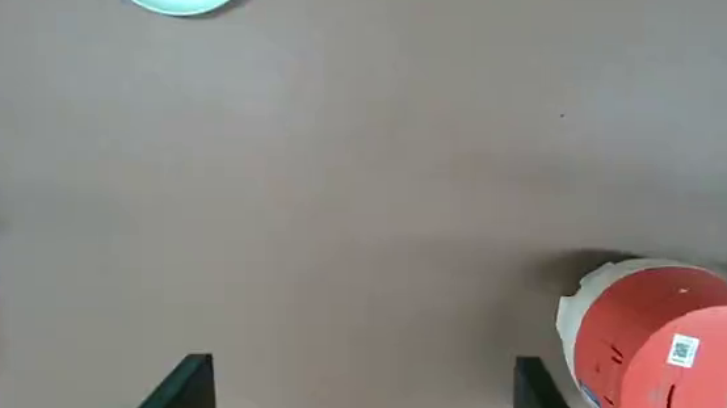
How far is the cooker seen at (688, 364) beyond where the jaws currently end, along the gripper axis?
0.252 meters more.

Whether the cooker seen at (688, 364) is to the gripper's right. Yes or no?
yes

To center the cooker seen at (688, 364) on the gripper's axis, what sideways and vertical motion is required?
Shift 0.246 meters to the right and 0.118 meters down.

